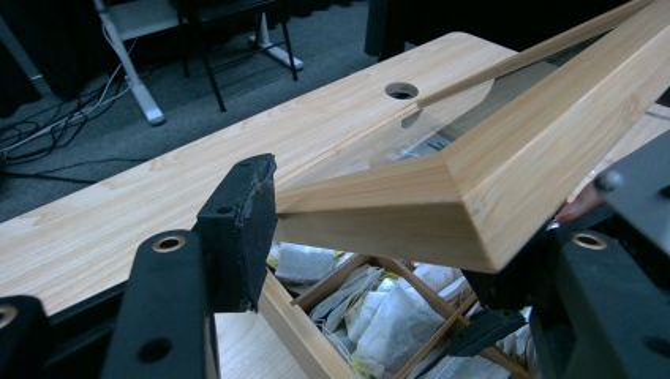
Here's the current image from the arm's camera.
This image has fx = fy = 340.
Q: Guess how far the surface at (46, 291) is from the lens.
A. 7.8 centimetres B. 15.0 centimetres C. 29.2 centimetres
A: C
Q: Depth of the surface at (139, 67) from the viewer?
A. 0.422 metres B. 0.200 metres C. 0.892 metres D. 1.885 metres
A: D
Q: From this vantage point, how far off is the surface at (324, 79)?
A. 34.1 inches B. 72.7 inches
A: B
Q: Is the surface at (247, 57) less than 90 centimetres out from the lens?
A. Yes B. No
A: B
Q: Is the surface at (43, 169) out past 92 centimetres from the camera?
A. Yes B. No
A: A
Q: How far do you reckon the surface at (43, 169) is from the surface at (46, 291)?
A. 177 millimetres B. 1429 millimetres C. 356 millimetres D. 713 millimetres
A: B
